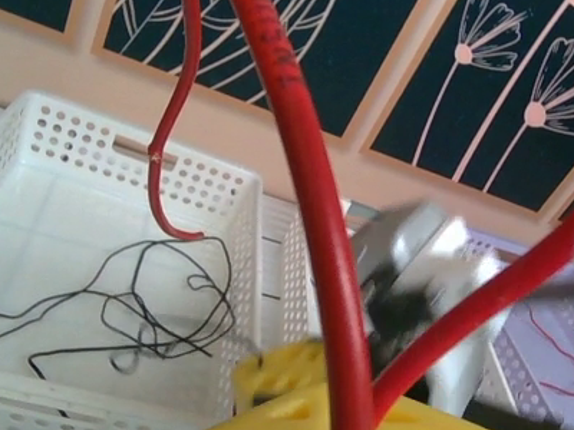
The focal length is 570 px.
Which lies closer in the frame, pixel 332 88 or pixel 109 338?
pixel 109 338

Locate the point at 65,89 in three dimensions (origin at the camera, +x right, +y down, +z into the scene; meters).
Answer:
(-0.255, -0.145, 0.674)

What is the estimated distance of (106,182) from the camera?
0.63m

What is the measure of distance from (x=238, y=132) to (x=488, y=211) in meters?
0.40

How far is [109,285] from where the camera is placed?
527 mm

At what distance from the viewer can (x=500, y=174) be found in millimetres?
804

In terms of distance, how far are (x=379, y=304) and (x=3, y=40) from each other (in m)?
0.61

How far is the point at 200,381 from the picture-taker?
48.2 cm

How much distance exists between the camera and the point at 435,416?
0.08 m

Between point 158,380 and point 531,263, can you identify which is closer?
point 531,263

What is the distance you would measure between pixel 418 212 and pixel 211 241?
470mm

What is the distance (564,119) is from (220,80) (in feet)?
1.55

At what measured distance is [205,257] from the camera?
2.009ft

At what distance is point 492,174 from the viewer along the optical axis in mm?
803

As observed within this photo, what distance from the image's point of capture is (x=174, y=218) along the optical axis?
25.21 inches

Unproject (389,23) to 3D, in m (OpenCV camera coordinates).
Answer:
(0.122, -0.227, 0.660)

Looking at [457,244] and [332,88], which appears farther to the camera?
[332,88]

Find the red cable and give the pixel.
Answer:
(316, 221)
